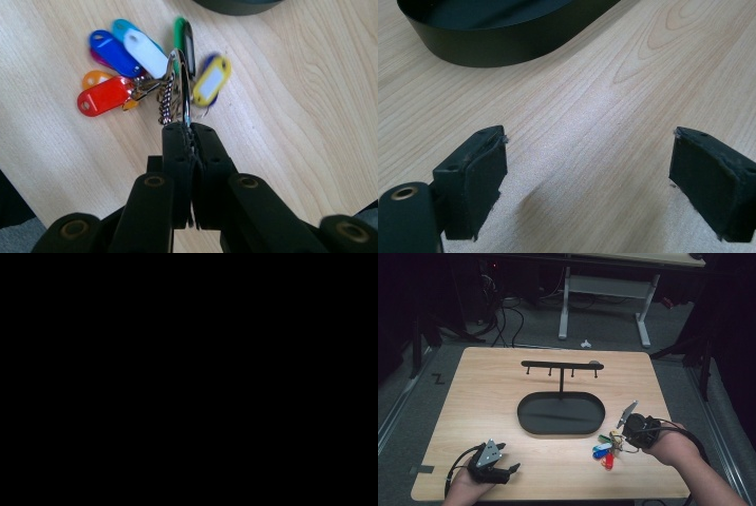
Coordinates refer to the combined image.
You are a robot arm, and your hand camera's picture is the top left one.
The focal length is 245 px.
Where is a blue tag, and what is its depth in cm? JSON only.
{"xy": [112, 50], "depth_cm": 18.8}
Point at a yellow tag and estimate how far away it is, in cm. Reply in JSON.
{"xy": [212, 79], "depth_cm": 21.3}
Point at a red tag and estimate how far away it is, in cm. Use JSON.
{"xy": [103, 96], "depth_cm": 19.2}
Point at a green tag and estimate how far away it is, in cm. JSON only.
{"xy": [179, 31], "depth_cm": 19.7}
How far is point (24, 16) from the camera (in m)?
0.183
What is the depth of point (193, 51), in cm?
20.1
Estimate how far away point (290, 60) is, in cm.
23.2
